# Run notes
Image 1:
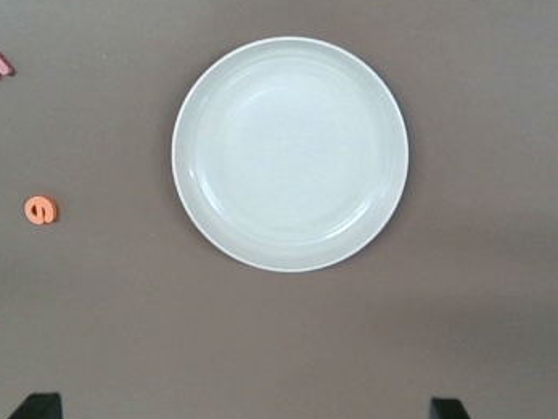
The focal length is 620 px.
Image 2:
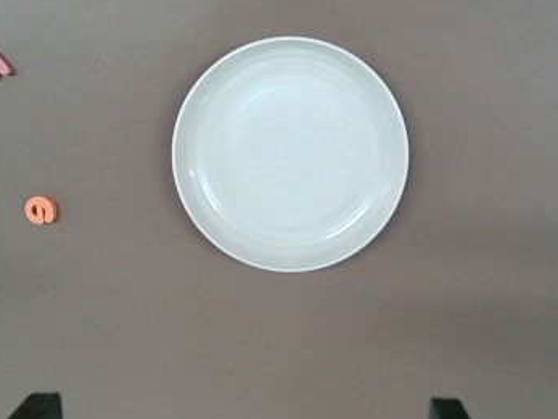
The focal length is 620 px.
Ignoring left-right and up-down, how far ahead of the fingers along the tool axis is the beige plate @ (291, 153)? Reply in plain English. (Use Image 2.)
That'd be 38.5 centimetres.
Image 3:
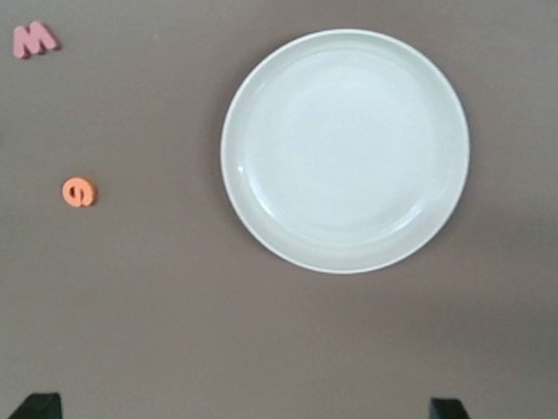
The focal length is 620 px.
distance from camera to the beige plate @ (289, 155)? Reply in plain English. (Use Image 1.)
54.2 centimetres.
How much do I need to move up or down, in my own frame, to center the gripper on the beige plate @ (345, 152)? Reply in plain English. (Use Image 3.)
I'd say 4.5 centimetres up.
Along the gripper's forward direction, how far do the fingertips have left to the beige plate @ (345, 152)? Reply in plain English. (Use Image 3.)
36.3 centimetres along the approach axis.
